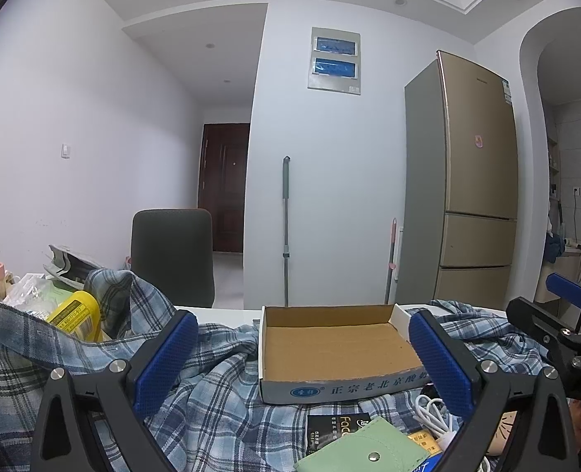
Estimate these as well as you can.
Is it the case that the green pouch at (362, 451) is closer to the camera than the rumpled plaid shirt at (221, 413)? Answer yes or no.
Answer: yes
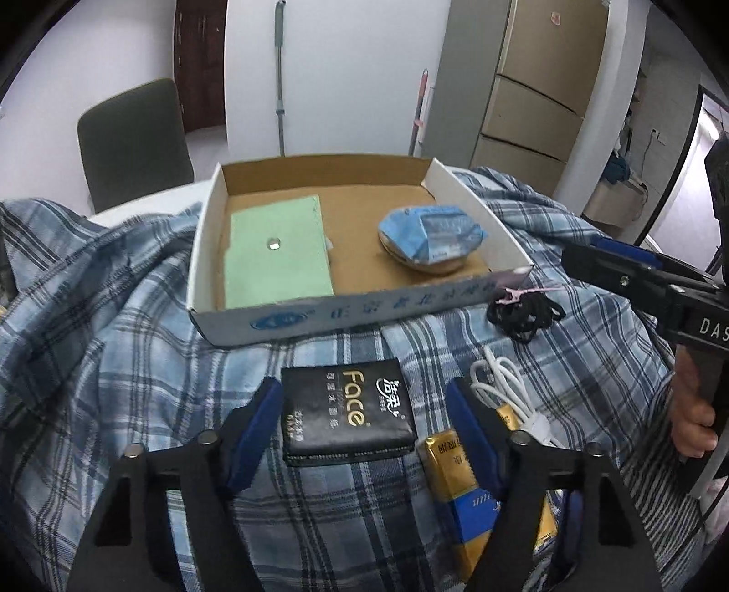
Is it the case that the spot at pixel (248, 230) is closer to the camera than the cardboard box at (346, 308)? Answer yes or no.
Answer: no
